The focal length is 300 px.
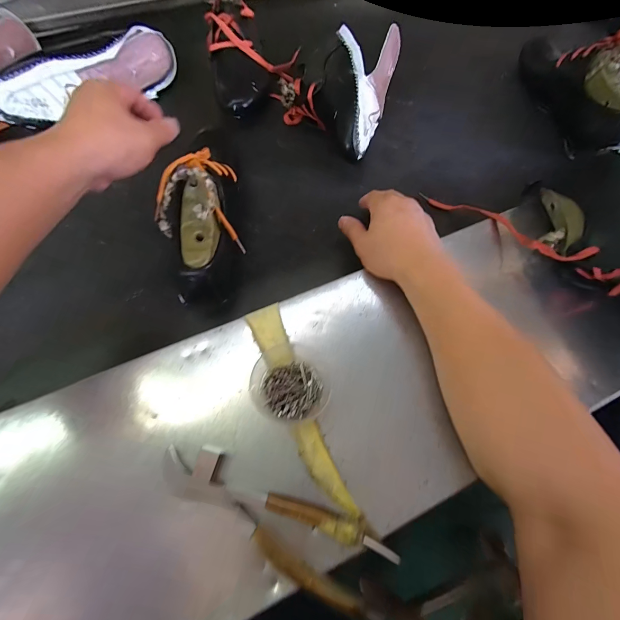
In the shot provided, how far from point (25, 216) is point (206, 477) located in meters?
0.24

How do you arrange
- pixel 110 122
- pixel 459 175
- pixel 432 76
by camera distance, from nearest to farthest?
pixel 110 122, pixel 459 175, pixel 432 76

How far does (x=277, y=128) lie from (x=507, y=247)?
0.38 metres

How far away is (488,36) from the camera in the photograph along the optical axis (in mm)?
560

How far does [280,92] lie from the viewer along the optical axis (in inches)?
19.93

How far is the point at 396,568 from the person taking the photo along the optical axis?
0.73 m

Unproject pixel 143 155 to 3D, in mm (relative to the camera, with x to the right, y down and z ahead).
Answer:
(-155, -144, 282)

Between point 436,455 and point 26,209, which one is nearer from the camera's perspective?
point 26,209

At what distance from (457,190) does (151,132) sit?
1.282 ft

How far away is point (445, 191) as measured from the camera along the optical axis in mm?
434

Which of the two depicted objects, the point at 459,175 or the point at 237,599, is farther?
the point at 459,175

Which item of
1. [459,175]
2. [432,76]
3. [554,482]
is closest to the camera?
[554,482]

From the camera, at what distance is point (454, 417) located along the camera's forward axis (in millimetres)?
265

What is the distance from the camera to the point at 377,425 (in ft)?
0.92

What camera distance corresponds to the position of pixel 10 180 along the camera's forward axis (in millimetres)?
209

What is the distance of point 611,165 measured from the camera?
1.118 feet

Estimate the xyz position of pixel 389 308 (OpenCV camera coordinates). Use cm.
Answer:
(8.5, -0.2, 32.3)

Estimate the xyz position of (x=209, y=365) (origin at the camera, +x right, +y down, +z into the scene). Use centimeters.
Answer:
(-9.7, 5.4, 29.3)

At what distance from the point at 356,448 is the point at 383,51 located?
21.29 inches

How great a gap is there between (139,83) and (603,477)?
70.0cm

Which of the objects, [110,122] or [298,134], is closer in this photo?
[110,122]

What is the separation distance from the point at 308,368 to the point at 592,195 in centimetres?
39.2

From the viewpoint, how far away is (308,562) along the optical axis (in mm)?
227
